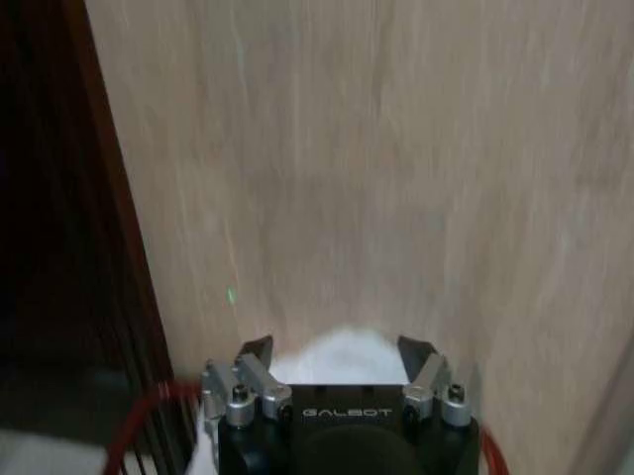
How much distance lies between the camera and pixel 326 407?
0.440 feet

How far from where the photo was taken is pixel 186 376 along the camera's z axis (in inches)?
17.81

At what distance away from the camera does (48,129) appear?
1.041ft

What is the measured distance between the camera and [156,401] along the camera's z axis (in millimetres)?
444

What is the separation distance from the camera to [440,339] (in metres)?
0.36

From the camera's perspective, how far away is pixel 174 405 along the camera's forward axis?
460 millimetres

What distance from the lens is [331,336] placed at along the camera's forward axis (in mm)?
383

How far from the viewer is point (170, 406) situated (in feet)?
1.50

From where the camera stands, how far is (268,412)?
12.7 cm
